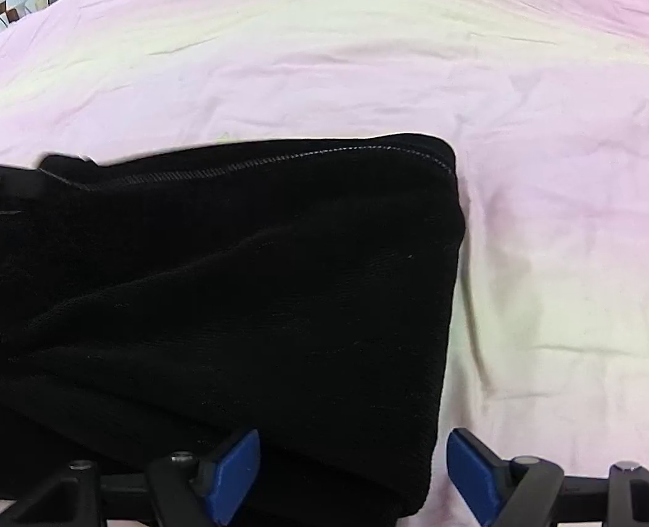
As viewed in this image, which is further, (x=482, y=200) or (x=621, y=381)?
(x=482, y=200)

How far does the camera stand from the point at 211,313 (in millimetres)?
218

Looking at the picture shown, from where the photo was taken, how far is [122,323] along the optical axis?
8.85 inches

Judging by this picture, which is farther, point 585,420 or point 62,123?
point 62,123

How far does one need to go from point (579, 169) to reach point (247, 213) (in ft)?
0.783

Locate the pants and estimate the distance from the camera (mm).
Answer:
[213, 294], 222 mm

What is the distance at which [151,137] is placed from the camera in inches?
16.43

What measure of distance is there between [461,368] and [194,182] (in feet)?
0.582

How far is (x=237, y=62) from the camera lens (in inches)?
19.23

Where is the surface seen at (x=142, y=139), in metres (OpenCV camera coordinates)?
(-0.178, -0.125, 0.418)

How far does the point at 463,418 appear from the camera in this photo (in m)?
0.205

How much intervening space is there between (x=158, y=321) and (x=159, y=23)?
632 millimetres

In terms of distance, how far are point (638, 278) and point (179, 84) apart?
48.5 cm

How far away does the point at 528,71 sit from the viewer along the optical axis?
16.07 inches

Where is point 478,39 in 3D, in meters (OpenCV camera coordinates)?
(0.170, -0.264, 0.465)

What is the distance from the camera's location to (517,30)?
481 millimetres

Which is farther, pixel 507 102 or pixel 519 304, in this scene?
pixel 507 102

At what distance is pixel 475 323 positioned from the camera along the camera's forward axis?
0.236 meters
